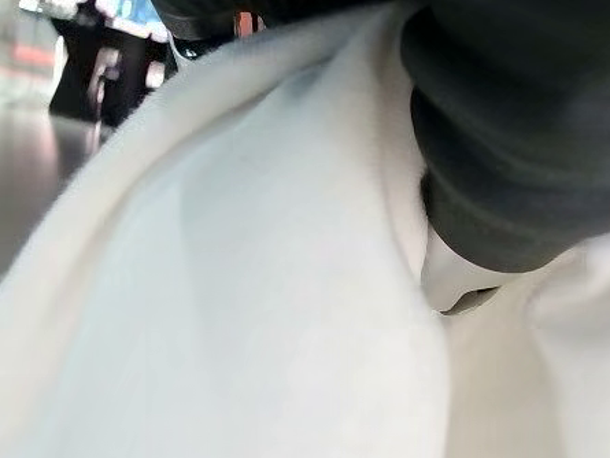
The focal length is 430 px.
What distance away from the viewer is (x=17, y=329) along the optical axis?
64 millimetres

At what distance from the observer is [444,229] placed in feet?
0.240

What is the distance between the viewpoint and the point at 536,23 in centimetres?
5.3

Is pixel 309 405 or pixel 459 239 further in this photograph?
pixel 459 239

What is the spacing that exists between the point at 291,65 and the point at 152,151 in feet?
0.087

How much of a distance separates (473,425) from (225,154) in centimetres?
7.1

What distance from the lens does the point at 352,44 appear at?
0.219 ft

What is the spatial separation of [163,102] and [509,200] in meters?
0.059

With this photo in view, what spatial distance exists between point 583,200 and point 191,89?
65 mm

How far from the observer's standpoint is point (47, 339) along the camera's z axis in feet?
0.209

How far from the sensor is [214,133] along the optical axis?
0.071 metres

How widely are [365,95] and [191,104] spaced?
0.095 feet

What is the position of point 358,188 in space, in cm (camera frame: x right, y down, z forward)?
(0.8, -0.6, 6.4)

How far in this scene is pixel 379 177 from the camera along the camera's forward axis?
0.064 m

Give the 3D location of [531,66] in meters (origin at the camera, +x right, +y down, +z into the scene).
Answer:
(0.030, -0.022, 0.056)

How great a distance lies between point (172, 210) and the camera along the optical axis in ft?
0.213

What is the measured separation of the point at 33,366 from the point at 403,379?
5.3cm

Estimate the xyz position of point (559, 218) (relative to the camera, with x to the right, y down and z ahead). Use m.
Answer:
(0.040, -0.002, 0.064)

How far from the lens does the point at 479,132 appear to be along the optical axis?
2.35 inches
